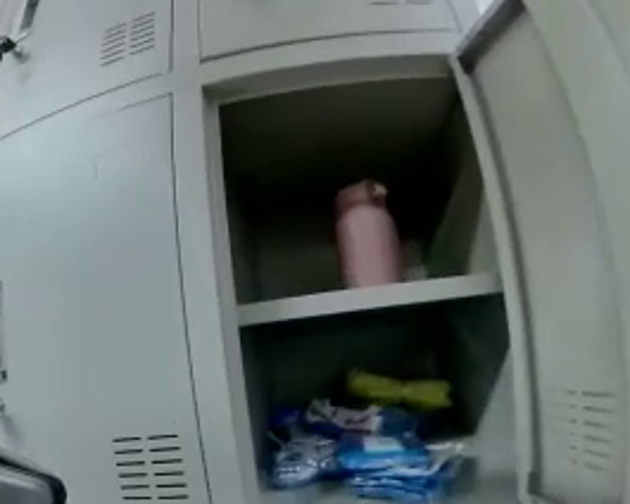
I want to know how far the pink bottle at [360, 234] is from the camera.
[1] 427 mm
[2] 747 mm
1

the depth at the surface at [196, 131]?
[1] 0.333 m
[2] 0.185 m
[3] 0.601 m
1

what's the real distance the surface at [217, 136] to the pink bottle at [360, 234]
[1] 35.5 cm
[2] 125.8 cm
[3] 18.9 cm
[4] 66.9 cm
3

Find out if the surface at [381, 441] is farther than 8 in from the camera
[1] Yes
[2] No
1

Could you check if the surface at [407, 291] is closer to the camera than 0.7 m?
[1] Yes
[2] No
1

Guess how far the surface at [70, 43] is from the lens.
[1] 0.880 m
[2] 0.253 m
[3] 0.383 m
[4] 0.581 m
3

